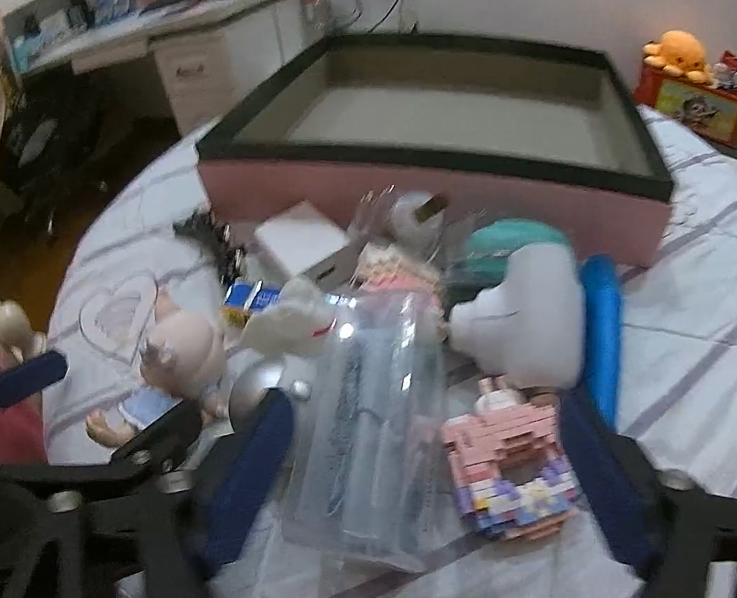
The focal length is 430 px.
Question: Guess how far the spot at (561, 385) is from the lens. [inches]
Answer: 6.0 in.

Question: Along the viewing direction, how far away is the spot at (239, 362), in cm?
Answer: 19.9 cm.

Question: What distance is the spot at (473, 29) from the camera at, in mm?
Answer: 1148 mm.

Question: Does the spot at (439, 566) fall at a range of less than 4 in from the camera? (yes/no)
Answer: No.

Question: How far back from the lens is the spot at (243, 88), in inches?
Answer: 43.0 in.

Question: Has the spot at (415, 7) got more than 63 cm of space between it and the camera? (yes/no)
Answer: Yes.

